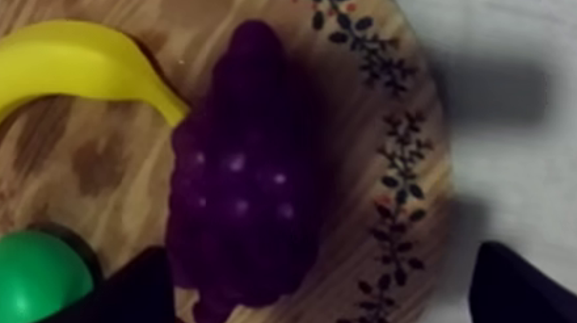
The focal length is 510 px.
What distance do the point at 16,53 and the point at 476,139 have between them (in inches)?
8.38

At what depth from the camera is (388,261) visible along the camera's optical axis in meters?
0.231

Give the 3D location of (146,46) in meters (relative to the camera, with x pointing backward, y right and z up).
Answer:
(-0.229, -0.067, 0.054)

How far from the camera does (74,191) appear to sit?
0.855 ft

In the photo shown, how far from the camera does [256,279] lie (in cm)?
20.1

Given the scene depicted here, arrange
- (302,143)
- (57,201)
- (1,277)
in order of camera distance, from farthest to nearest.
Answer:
(57,201)
(1,277)
(302,143)

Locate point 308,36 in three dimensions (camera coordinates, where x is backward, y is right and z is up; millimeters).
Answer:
(-209, 8, 53)

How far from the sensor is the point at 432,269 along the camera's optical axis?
0.740 ft

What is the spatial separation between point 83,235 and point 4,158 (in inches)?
2.62

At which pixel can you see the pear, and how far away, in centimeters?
(25,281), 22.1 centimeters

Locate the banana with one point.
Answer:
(42, 71)

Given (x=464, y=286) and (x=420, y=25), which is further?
(x=464, y=286)

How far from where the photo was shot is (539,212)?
0.222 metres

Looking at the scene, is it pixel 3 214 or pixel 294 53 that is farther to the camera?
pixel 3 214

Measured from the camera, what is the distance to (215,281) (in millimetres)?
200

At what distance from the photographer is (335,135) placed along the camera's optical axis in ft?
0.724

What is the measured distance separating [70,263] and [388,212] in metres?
0.162

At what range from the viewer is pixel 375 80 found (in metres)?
0.209

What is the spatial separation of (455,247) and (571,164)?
69 millimetres
